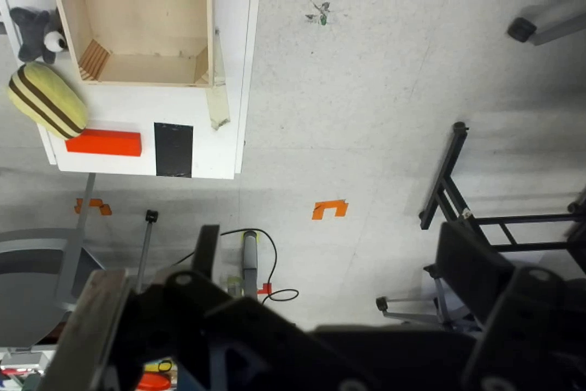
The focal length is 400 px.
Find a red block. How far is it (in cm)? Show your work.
Location: (105, 142)
Edge pixels: (69, 140), (141, 145)
Apparent size = √((141 - 69)² + (145 - 140)²) = 72 px
Real size ≈ 8.7 cm
Depth = focal length × real size / apparent size = 400 × 8.7 / 72 = 48.3 cm
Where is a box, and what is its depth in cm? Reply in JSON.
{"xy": [145, 32], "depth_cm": 41.5}
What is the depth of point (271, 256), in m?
1.90
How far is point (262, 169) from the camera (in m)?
1.55
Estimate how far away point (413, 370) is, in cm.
8.4
